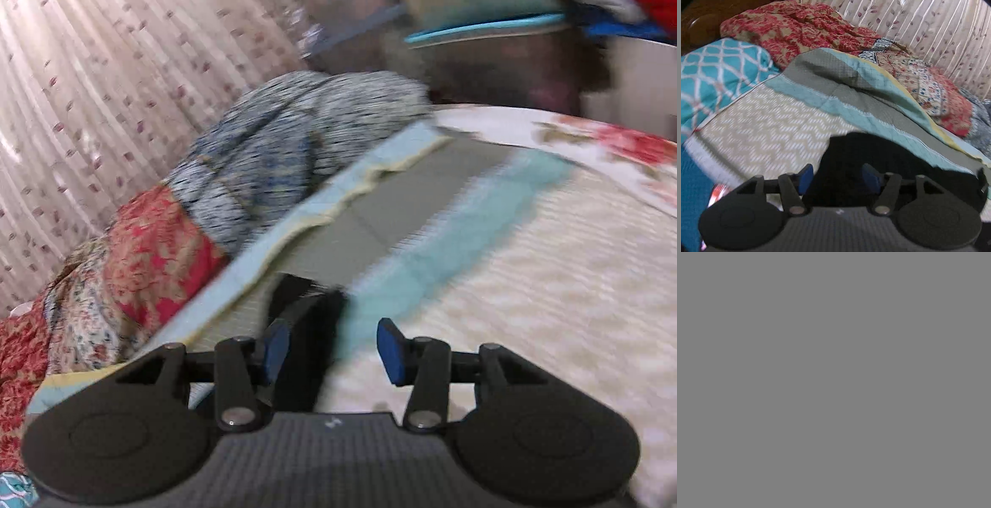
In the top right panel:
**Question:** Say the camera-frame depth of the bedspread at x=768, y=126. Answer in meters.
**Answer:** Depth: 0.302 meters.

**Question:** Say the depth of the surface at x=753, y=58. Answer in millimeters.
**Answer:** 382 millimeters or so.

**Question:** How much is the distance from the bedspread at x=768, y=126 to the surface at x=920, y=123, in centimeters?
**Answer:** I'd say 49.6 centimeters.

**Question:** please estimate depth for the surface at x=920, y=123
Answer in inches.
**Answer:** Close to 18.6 inches.

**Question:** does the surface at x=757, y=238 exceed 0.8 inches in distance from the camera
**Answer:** Yes.

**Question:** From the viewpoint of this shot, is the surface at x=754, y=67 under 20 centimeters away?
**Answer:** No.

